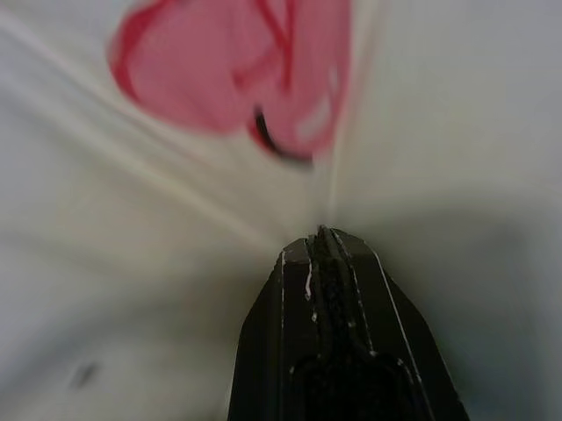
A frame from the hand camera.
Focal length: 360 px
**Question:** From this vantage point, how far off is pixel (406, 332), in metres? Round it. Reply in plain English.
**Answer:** Seen from the camera, pixel (406, 332) lies at a depth of 0.06 metres.

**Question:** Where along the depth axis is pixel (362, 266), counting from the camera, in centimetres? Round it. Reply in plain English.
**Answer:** The range from the camera to pixel (362, 266) is 7 centimetres.

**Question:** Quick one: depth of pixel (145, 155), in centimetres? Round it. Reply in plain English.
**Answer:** The depth of pixel (145, 155) is 9 centimetres.

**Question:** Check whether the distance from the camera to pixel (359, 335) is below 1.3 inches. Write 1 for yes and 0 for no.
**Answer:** 0

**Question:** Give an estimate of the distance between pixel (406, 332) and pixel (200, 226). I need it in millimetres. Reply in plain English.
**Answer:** The vector from pixel (406, 332) to pixel (200, 226) has a length of 54 millimetres.

